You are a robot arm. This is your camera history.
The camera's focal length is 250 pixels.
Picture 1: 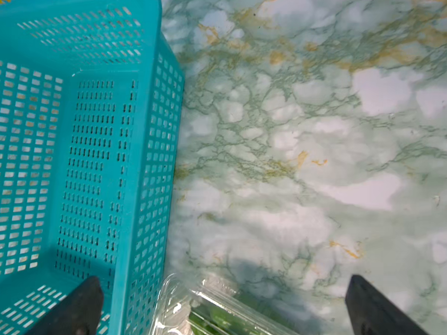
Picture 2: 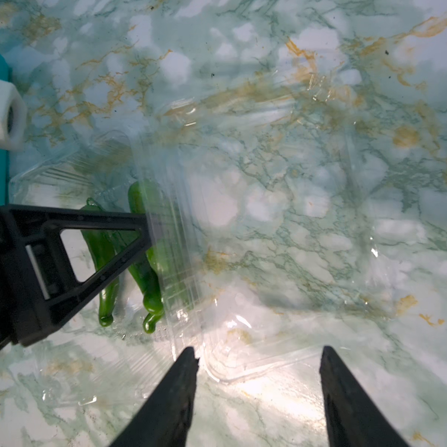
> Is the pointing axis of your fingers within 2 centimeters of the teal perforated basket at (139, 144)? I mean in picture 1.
no
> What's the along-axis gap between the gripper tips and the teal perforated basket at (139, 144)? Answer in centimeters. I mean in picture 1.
11.6 centimeters
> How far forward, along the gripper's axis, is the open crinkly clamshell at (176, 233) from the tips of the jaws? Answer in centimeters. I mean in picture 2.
12.1 centimeters
